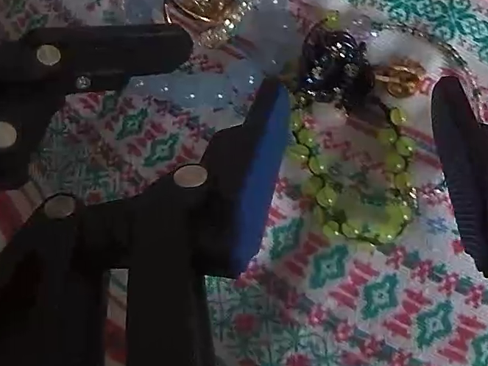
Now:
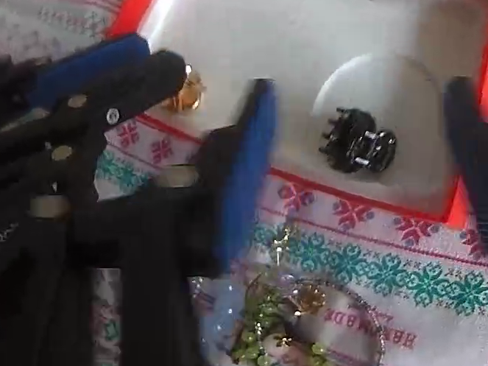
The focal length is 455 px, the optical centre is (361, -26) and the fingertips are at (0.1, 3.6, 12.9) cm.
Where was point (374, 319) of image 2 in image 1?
[474, 89]
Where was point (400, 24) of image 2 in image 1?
out of view
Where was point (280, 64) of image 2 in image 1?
out of view
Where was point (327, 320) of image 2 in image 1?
[409, 95]
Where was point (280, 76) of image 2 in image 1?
out of view
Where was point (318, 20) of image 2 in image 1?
out of view
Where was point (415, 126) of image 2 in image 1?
out of view
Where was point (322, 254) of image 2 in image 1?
[420, 3]
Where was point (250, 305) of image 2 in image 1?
[310, 50]
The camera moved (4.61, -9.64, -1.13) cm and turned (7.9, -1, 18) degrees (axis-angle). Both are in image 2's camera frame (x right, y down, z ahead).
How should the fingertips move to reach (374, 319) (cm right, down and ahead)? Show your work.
Same point in image 1: (474, 89)
Lens distortion: too large to triangulate
Depth by eye ~ 14.6 cm
Right of the camera ~ 0.5 cm
Down from the camera ~ 14.0 cm
Offset = (right, down, depth) - fingertips = (0.5, 14.0, 14.6) - (0.1, 3.6, 12.9) = (0.4, 10.4, 1.7) cm
Would closing now pinch that exact spot? no
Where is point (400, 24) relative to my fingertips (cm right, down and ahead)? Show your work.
Same point in image 1: out of view, so can't triangulate
Depth by eye ~ 18.2 cm
Right of the camera = (x - centre x) * depth / focal length = (400 - 361) * 18.2 / 455 = 1.6 cm
Down from the camera = (y - centre y) * depth / focal length = (24 - (-26)) * 18.2 / 455 = 2.0 cm
Offset = (right, down, depth) - fingertips = (1.6, 2.0, 18.2) - (0.1, 3.6, 12.9) = (1.5, -1.6, 5.3) cm
Would closing now pinch that exact spot? no
